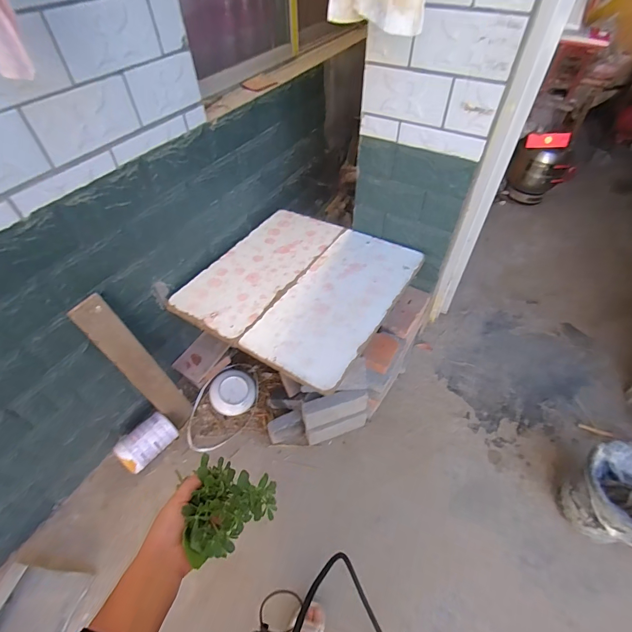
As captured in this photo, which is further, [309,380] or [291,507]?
[291,507]

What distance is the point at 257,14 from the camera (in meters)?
1.482

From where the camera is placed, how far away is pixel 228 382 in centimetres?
143.8

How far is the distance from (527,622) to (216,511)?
1.162m

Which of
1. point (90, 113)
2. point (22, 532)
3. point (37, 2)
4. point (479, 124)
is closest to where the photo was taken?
point (37, 2)

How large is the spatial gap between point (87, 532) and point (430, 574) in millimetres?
1126

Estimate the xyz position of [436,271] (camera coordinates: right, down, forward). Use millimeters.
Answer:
(459, -172, 1358)

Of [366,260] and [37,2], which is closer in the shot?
[37,2]

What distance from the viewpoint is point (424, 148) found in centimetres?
111.8

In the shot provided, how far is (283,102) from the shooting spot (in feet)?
4.584

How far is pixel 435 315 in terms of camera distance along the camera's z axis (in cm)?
169.6

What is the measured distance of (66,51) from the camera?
753 mm

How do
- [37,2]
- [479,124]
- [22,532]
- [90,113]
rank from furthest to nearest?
1. [22,532]
2. [479,124]
3. [90,113]
4. [37,2]

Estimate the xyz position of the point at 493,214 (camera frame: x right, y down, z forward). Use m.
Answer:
(1.208, -0.687, 2.413)

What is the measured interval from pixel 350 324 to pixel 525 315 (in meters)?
1.175

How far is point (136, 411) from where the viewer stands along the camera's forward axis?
52.20 inches

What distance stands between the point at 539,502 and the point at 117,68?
1781 millimetres

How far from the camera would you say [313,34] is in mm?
1642

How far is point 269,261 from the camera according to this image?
1343mm

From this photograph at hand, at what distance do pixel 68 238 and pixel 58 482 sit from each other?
0.814 meters

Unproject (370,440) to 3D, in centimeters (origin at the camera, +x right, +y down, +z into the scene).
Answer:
(20.9, 47.5, 136.3)

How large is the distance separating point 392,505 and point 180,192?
50.18 inches

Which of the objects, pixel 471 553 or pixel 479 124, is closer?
pixel 479 124
